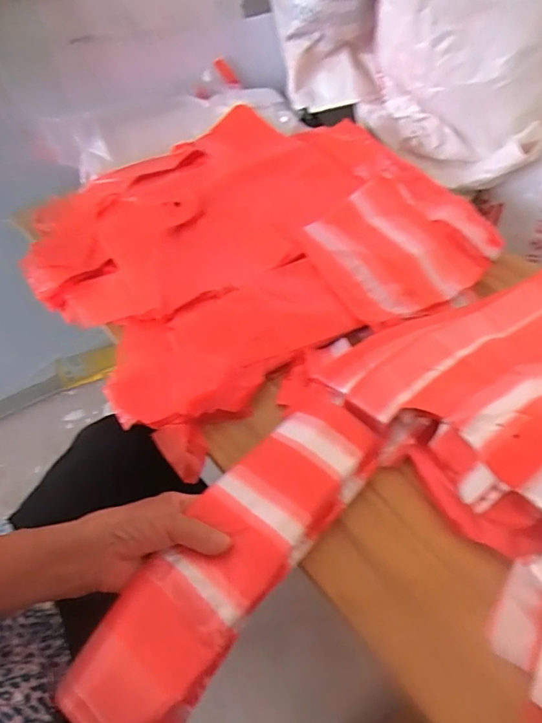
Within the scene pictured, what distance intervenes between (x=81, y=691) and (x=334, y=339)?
389 mm

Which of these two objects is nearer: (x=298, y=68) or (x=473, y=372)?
(x=473, y=372)

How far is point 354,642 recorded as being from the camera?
30.01 inches

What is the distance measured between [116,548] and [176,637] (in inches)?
3.12

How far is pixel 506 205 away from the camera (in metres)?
0.76

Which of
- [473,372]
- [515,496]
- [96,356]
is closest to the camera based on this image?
[515,496]

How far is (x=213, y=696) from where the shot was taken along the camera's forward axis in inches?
29.47

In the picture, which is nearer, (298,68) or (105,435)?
(105,435)

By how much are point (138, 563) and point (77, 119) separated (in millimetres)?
639

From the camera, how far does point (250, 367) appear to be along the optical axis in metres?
0.53

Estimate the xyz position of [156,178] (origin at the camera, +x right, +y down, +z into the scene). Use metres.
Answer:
(-0.166, -0.265, 0.709)

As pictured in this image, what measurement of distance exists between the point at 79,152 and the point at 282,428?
0.55 metres

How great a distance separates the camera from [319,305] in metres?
0.57

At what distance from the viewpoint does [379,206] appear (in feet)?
2.12

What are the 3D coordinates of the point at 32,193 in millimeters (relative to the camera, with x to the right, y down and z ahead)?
(-396, -279, 816)

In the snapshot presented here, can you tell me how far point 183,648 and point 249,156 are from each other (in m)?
0.64

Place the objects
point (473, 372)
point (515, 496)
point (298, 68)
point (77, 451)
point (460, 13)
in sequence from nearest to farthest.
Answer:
point (515, 496), point (473, 372), point (77, 451), point (460, 13), point (298, 68)

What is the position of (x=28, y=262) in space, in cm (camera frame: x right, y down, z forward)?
(-31.8, -12.9, 64.2)

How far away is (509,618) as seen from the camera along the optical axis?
379 millimetres

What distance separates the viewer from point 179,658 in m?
0.35

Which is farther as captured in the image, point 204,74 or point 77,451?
point 204,74

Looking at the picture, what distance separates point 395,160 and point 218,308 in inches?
14.84

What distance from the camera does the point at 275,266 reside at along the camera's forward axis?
617mm
